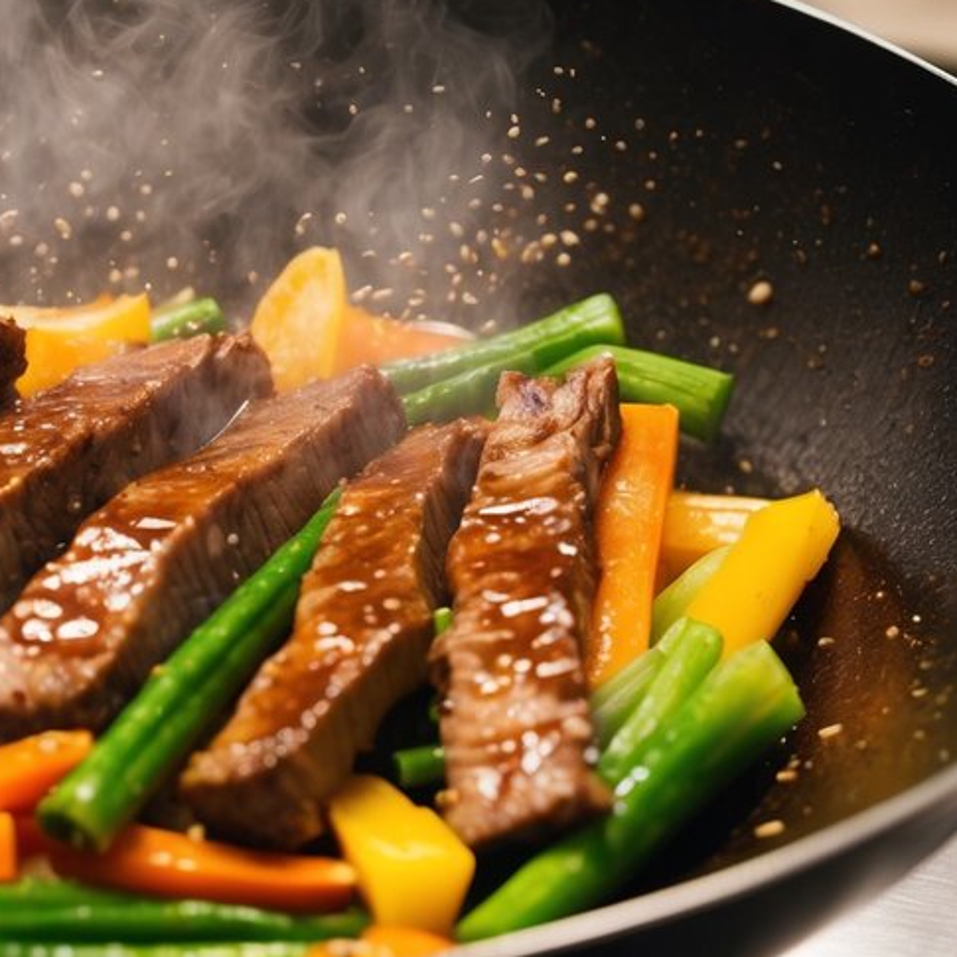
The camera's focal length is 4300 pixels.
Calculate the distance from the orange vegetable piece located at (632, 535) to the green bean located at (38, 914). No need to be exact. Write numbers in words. sixteen centimetres
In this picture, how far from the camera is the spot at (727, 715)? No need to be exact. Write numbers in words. sixty-nine centimetres
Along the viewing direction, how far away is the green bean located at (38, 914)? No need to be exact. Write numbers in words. sixty-six centimetres
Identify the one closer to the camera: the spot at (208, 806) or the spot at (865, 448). the spot at (208, 806)
